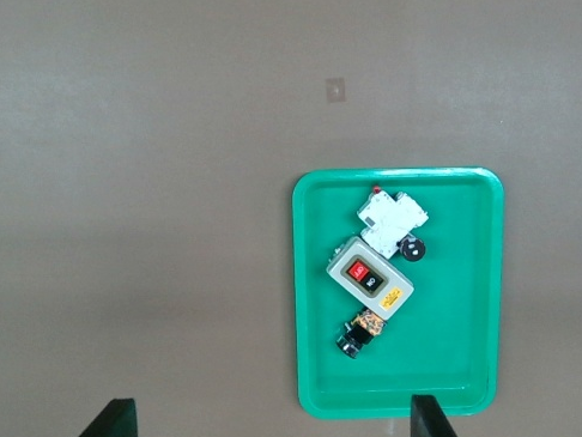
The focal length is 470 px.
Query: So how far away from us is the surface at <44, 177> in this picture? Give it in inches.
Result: 24.0
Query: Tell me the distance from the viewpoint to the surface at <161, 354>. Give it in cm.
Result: 63.6
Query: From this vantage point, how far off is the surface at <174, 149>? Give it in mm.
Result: 599
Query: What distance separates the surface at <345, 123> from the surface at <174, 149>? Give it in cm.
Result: 22.0
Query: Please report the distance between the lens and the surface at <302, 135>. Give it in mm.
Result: 592
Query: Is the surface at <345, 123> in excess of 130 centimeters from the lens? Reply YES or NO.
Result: NO.
